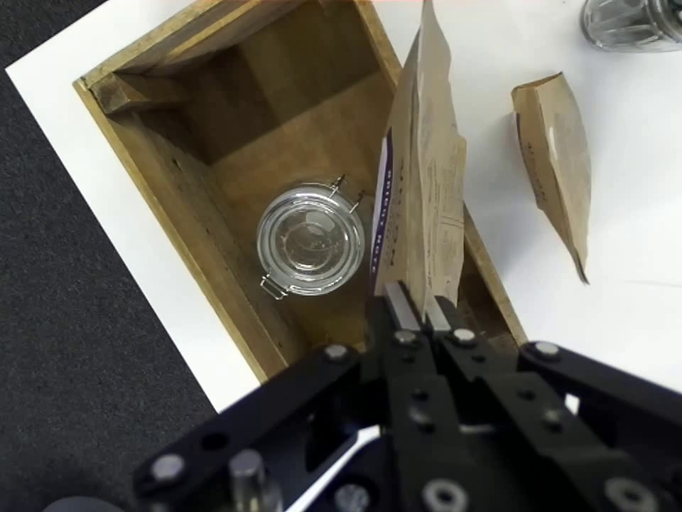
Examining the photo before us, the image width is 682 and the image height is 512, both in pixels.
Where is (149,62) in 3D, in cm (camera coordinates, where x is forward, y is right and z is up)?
(37.6, -15.2, 15.3)

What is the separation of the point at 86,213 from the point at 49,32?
470mm

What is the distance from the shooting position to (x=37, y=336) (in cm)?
147.0

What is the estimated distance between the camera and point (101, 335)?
1.451 metres

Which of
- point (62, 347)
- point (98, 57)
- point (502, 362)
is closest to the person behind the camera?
point (502, 362)

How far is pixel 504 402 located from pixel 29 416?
6.208ft

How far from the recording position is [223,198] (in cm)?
50.4

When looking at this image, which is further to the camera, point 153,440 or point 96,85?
point 153,440

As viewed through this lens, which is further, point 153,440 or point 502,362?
point 153,440

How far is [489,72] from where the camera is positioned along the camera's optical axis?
18.23 inches

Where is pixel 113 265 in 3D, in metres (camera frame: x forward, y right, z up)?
(1.376, -0.663, -0.028)

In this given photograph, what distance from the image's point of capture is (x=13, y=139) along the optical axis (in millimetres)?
1281

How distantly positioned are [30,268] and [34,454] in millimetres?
693

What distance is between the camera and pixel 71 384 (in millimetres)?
1516

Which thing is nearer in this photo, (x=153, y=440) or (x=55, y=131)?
(x=55, y=131)

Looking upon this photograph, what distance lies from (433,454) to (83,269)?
4.980ft

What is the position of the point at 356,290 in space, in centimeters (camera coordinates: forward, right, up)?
(53.5, 1.6, -3.8)

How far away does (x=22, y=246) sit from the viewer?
1379mm

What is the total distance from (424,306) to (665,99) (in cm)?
43.8

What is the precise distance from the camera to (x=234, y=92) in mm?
478

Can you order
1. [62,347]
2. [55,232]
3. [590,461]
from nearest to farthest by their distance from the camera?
[590,461]
[55,232]
[62,347]

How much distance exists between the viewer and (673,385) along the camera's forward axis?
21.57 inches

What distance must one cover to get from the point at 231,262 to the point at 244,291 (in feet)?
0.097
